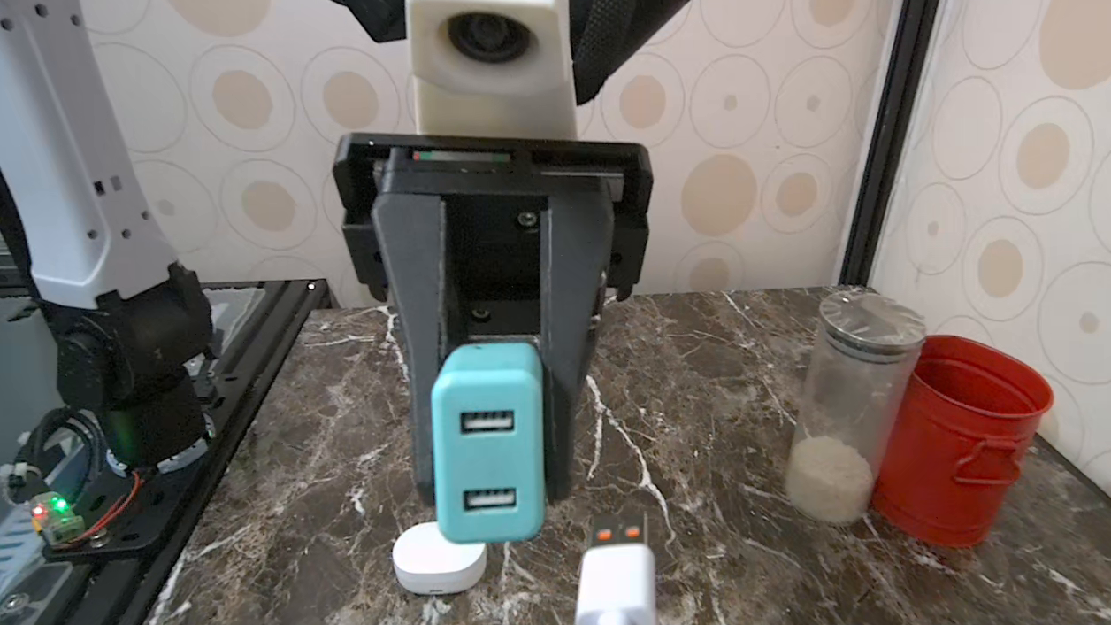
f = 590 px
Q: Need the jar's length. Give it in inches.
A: 6.4 inches.
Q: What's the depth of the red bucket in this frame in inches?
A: 15.7 inches.
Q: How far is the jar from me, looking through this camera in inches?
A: 16.2 inches.
